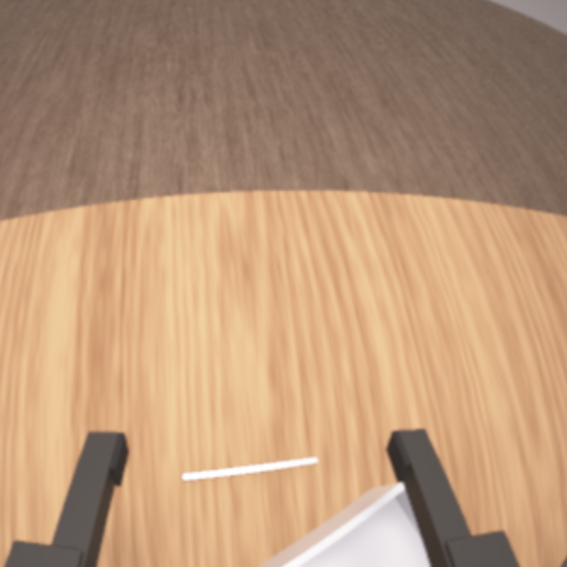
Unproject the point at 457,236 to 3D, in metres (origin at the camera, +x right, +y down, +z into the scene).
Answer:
(0.136, -0.041, 0.305)

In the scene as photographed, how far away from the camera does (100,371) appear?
8.36 inches

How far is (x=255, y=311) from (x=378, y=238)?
10.8cm

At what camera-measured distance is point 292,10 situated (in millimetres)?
2322

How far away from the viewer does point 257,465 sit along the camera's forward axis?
7.74 inches

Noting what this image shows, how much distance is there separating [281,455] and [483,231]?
0.242 meters

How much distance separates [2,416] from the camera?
18.9 centimetres

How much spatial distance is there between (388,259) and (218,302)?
121 millimetres

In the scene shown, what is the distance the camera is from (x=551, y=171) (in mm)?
1821

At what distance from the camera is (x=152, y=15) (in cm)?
213.4

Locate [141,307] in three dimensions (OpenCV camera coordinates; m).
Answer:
(-0.085, 0.013, 0.237)

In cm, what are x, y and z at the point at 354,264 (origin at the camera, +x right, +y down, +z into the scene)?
(4.7, -1.3, 27.4)

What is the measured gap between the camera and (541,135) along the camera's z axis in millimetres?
2004

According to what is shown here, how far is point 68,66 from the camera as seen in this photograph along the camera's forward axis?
1766 mm

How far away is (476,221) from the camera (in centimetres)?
31.9
